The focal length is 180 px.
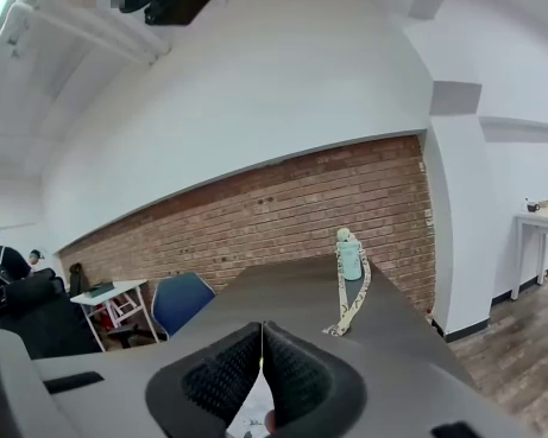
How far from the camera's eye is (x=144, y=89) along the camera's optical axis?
4.436 ft

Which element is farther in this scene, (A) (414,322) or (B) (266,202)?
(B) (266,202)

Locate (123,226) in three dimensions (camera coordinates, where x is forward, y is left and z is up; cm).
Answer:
(170.5, 177.4, -5.2)

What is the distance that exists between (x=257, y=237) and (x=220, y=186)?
0.518m

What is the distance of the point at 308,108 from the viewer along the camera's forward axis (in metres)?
1.108

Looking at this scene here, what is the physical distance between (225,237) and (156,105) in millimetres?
1412

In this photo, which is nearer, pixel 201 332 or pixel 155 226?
pixel 201 332

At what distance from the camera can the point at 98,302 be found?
1124mm

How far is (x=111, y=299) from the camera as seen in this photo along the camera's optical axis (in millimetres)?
1301

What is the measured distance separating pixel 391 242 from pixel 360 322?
0.948m

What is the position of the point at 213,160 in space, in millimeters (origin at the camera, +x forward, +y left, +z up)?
(1262, 444, 439)

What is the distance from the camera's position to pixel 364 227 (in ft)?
4.035

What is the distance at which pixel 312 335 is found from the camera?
472 millimetres

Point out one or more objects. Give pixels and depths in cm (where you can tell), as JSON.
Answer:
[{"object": "small teal bottle", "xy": [350, 258], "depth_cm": 76.6}, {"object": "brick wall", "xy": [269, 213], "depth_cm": 135.9}, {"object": "printed page", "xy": [251, 419]}, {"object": "blue chair", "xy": [180, 298], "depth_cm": 120.5}]

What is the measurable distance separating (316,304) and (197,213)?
4.090 ft

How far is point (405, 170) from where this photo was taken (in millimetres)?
1146

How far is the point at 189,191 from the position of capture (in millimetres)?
1488

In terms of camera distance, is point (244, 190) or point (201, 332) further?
point (244, 190)
